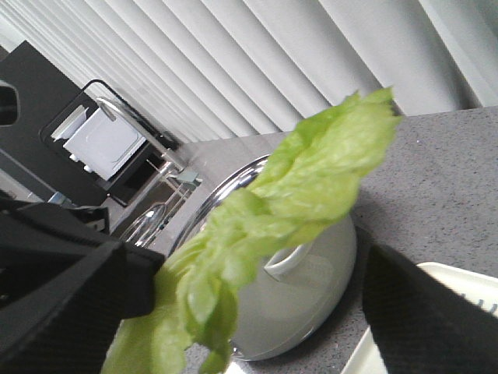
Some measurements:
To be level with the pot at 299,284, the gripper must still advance 9.1 in.
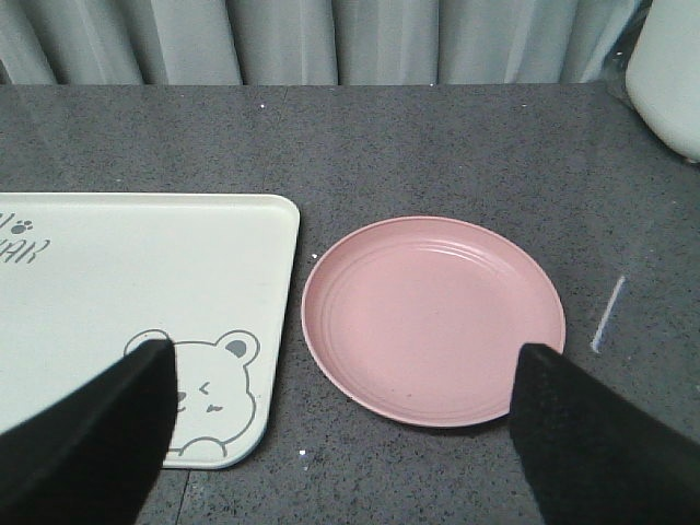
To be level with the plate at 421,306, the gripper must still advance 11.6 in.
